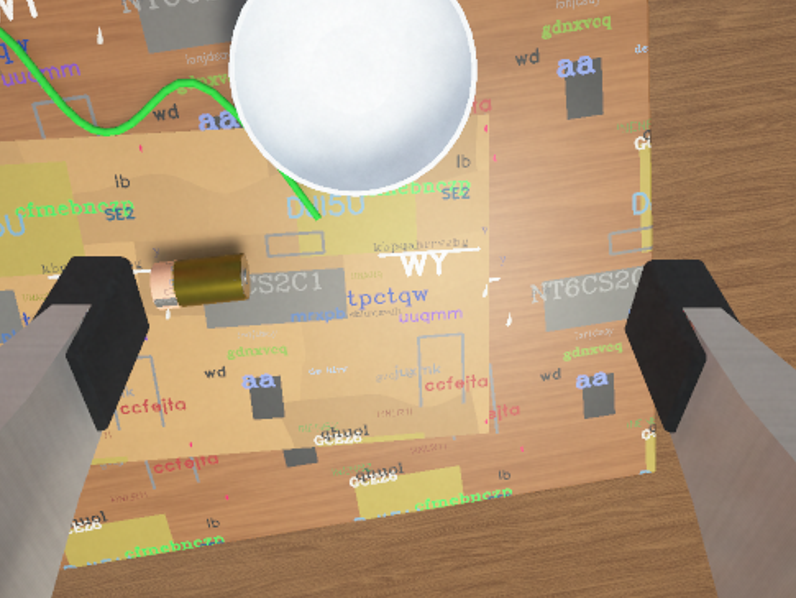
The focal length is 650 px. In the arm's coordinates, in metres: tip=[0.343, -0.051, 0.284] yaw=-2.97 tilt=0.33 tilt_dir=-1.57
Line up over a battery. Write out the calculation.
Battery: at (201, 281)
Spot straight below the gripper: (358, 98)
Error right in the image ≈ -0.107 m
Error up in the image ≈ -0.119 m
Image right, in the arm's axes = (cos(yaw), sin(yaw)) = (cos(-2.97), sin(-2.97)) = (-0.985, -0.171)
Image up, in the arm's axes = (-sin(yaw), cos(yaw)) = (0.171, -0.985)
Move = error right × image right + error up × image up = -0.107 × (-0.985, -0.171) + (-0.119) × (0.171, -0.985) = (0.085, 0.136) m
Goal = tip + move = (0.343, -0.051) + (0.085, 0.136) = (0.428, 0.085) m
Distance to move = √(0.085² + 0.136²) = 0.160 m
Lined up to begin with (within 0.02 m)? 0.160 ≥ 0.02, so no
